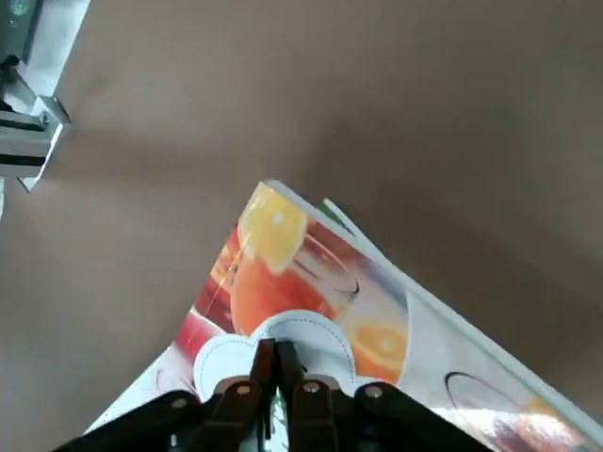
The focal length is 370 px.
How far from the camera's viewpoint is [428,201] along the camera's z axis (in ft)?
0.583

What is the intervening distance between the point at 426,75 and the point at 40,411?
44.2cm

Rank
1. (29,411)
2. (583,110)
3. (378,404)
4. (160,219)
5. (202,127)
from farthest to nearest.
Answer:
(29,411)
(160,219)
(202,127)
(583,110)
(378,404)

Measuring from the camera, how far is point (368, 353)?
14.5 centimetres

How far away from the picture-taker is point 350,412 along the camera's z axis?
0.099 meters

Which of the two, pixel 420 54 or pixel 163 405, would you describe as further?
pixel 420 54

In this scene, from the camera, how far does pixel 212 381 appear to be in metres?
0.172

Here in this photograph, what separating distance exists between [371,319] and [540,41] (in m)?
0.136

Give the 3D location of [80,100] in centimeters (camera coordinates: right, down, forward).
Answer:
(-17.8, -10.2, 29.0)

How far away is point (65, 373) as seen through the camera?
33.0 cm

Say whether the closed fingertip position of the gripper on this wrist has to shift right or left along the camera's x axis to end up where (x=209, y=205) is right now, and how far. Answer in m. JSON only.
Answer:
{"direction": "left", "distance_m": 0.052}

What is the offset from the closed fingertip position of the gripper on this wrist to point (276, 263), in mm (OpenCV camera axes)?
(-3, -39, 3)

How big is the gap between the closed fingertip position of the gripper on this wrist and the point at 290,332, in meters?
0.010

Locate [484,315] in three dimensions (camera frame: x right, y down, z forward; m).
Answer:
(0.086, 0.042, 0.170)

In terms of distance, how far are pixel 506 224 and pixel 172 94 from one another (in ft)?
0.710

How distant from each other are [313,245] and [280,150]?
0.264ft

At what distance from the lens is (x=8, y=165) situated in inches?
11.17

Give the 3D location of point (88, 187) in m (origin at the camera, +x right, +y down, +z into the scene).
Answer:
(-0.173, -0.032, 0.292)

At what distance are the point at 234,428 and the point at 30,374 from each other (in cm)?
38.5

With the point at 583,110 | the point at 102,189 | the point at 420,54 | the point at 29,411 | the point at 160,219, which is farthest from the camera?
the point at 29,411

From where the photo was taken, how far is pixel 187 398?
0.340ft

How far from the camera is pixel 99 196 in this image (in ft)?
0.943

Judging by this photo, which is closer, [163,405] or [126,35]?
[163,405]

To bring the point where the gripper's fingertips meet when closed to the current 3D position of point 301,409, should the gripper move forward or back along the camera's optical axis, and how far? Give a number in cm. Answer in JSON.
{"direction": "back", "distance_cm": 6.0}

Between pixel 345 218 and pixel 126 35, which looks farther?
pixel 126 35

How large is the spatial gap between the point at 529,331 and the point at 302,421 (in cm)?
12.8

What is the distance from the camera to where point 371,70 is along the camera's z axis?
0.185 metres
